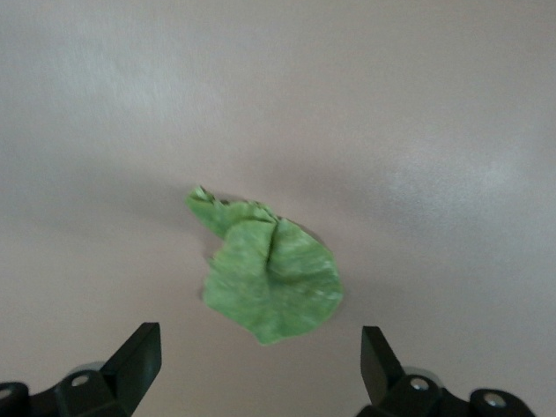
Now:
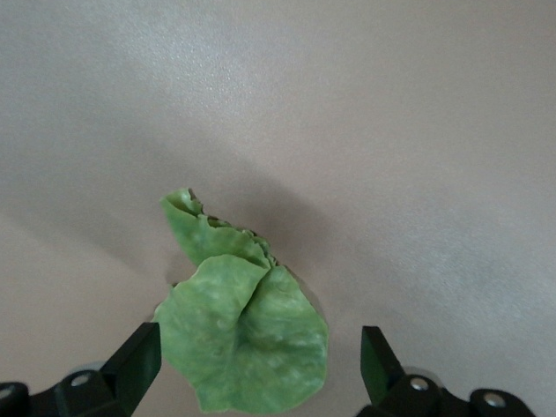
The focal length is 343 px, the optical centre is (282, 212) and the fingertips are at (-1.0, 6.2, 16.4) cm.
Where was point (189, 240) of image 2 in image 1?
[211, 221]
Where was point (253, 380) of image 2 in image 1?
[290, 307]
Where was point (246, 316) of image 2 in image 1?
[270, 263]
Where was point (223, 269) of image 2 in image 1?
[243, 232]
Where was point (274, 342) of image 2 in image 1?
[296, 275]
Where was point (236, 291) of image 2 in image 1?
[257, 245]
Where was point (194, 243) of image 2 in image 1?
[216, 222]
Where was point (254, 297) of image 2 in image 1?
[272, 246]
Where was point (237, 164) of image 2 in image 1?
[228, 156]
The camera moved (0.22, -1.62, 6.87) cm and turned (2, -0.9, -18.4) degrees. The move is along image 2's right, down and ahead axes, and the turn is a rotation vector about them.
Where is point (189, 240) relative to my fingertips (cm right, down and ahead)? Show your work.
Same point in image 1: (211, 221)
Lens distortion: small
With the camera's turn undone = (211, 221) rotated by (-2, 0.9, 18.4) degrees = (215, 211)
Shift in y = 211 − 240 = -29 px
Pixels from centre = 211 − 212 = -1 px
Depth = (focal length × move down − pixels from centre × move ahead) / shift = (343 × (-1.62) − (-1) × 6.87) / (-29) = (-555.66 − (-6.87)) / (-29) = -548.79 / (-29) = 18.9 cm
Right of the camera = (x − centre x) × depth / focal length = (189 − 282) × 18.9 / 343 = -5.1 cm
Down from the camera = (y − centre y) × depth / focal length = (240 − 212) × 18.9 / 343 = 1.5 cm
From the fingertips = (right, down, depth) − fingertips = (-5.1, 1.5, 18.9) − (-1.0, 6.2, 16.4) = (-4.1, -4.7, 2.5) cm
Between the fingers? no
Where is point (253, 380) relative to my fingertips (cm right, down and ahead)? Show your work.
Same point in image 1: (290, 307)
Lens distortion: small
With the camera's turn undone = (290, 307) rotated by (-2, 0.9, 18.4) degrees = (263, 318)
Shift in y = 318 − 380 = -62 px
Pixels from centre = 318 − 212 = 106 px
Depth = (focal length × move down − pixels from centre × move ahead) / shift = (343 × (-1.62) − 106 × 6.87) / (-62) = (-555.66 − 728.22) / (-62) = -1283.88 / (-62) = 20.7 cm
Right of the camera = (x − centre x) × depth / focal length = (253 − 282) × 20.7 / 343 = -1.8 cm
Down from the camera = (y − centre y) × depth / focal length = (380 − 212) × 20.7 / 343 = 10.1 cm
From the fingertips = (right, down, depth) − fingertips = (-1.8, 10.1, 20.7) − (-1.0, 6.2, 16.4) = (-0.8, 3.9, 4.3) cm
Between the fingers? no
